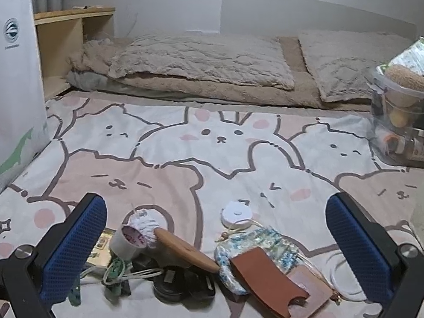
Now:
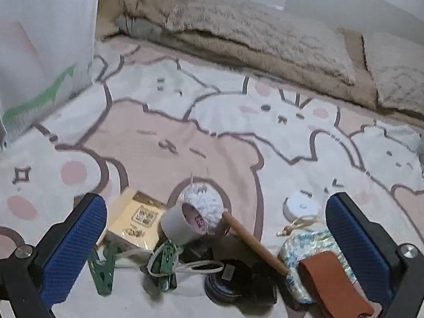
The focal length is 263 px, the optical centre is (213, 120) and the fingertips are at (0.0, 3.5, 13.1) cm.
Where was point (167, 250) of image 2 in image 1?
[115, 263]
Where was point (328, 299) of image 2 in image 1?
[258, 288]
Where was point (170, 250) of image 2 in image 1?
[117, 263]
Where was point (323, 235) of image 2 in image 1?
[255, 235]
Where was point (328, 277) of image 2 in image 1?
[256, 270]
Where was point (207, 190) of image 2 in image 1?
[147, 214]
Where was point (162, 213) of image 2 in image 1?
[111, 237]
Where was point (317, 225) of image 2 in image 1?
[252, 227]
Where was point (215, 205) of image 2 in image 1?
[155, 224]
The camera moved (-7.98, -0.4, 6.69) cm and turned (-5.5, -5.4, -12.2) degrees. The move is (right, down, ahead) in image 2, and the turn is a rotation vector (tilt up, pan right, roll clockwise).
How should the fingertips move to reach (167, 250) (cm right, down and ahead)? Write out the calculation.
Same point in image 1: (115, 263)
Lens distortion: too large to triangulate
Depth by eye ≈ 23.5 cm
Right of the camera ≈ -4.6 cm
Down from the camera ≈ 12.8 cm
Offset = (right, down, depth) − fingertips = (-4.6, 12.8, 23.5) − (0.0, 3.5, 13.1) = (-4.6, 9.3, 10.4) cm
Is that point where the fingertips would close? no
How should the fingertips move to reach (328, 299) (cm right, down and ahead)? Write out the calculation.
Same point in image 1: (258, 288)
Lens distortion: too large to triangulate
Depth by eye ≈ 20.2 cm
Right of the camera ≈ 11.6 cm
Down from the camera ≈ 18.1 cm
Offset = (right, down, depth) − fingertips = (11.6, 18.1, 20.2) − (0.0, 3.5, 13.1) = (11.6, 14.6, 7.1) cm
Is that point where the fingertips would close? no
